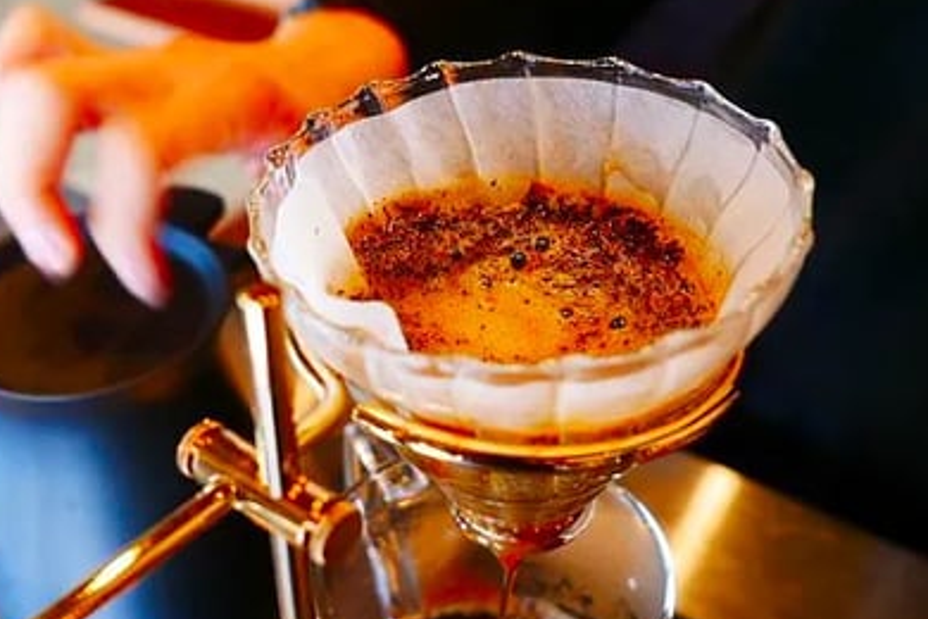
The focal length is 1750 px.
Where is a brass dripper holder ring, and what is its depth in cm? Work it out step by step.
Position in the image: (543, 470)
Endpoints: (434, 479), (719, 417)
Span in pixels = √((719 - 434)² + (479 - 417)²) = 292 px
Physical span ≈ 5.6 cm
Depth = focal length · physical span / span in pixels = 1750 · 5.6 / 292 = 33.6 cm
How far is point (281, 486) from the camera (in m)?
0.363
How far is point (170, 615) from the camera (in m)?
0.492
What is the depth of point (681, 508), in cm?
59.3
